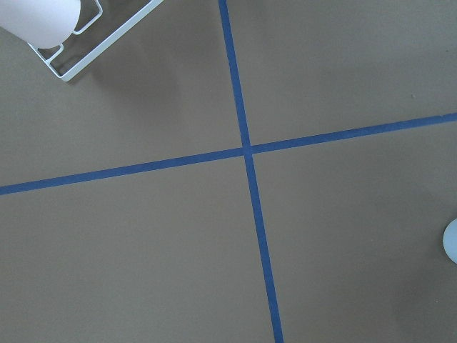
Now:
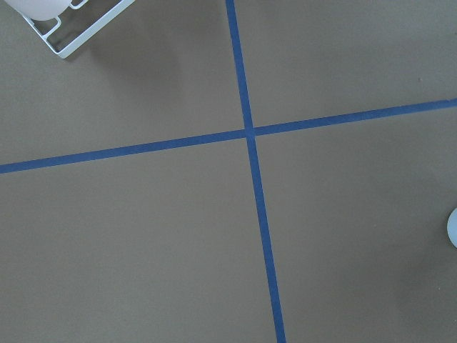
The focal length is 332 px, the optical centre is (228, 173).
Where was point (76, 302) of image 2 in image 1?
[79, 320]
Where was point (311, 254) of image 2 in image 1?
[310, 269]
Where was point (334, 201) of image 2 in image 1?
[331, 217]
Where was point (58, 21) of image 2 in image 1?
[60, 47]
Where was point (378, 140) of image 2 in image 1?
[373, 156]
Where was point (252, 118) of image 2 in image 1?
[249, 136]
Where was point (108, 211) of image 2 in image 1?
[110, 230]
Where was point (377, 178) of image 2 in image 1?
[373, 193]
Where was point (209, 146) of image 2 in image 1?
[208, 164]
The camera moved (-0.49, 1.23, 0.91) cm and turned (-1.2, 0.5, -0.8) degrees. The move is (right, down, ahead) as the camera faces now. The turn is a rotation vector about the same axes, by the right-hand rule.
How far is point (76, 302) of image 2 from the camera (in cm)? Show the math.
In image 1: (79, 320)
Lens distortion: small
Without the rotation = (79, 320) rotated by (1.2, -0.5, 0.8) degrees = (75, 310)
Parallax in y = 310 - 302 = 8 px, too small to triangulate
Estimated depth ≈ 37.8 cm
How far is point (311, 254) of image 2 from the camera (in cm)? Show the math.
In image 1: (310, 269)
Lens distortion: small
Without the rotation = (310, 269) rotated by (1.2, -0.5, 0.8) degrees = (305, 262)
Parallax in y = 262 - 254 = 8 px, too small to triangulate
Estimated depth ≈ 37.8 cm
